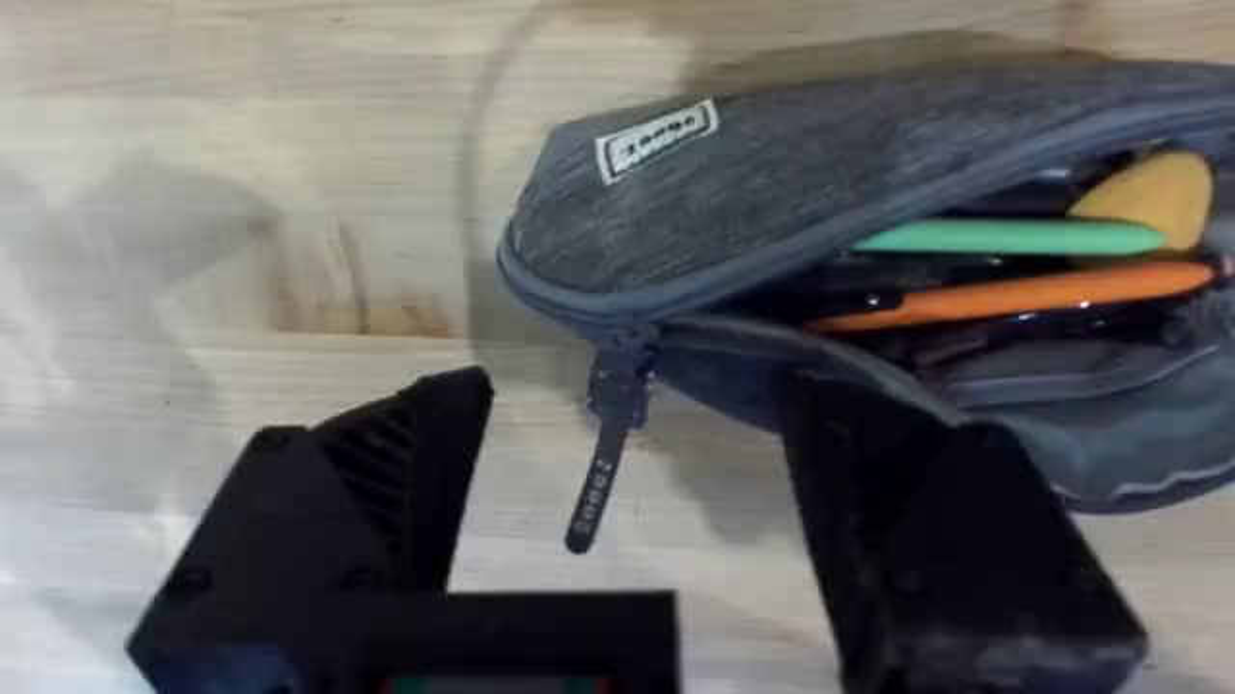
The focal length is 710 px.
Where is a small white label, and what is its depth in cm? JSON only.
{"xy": [628, 147], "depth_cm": 20.3}
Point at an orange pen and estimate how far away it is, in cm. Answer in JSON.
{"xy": [1160, 278], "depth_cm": 19.9}
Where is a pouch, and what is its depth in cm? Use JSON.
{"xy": [697, 199], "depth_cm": 18.1}
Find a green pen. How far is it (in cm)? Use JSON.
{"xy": [1000, 238], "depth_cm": 19.5}
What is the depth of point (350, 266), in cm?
27.6
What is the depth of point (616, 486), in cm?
29.4
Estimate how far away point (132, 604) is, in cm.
34.2
